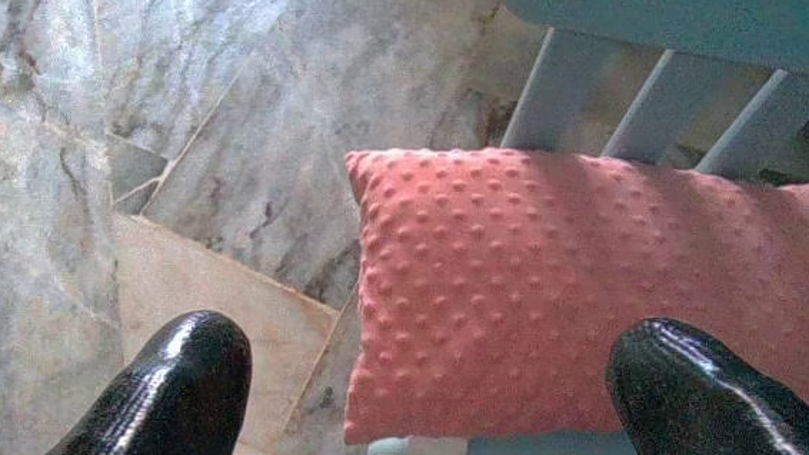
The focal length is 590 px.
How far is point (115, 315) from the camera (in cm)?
73.7
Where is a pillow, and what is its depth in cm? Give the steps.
Pixel: (510, 262)
Edges: (594, 157), (598, 431)
Size in the image = √((598 - 594)² + (431 - 157)²) = 274 px
Physical size ≈ 21.6 cm
Distance = focal length × physical size / size in the image = 590 × 21.6 / 274 = 46.5 cm
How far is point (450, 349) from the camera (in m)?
0.42
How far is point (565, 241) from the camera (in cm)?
43.6
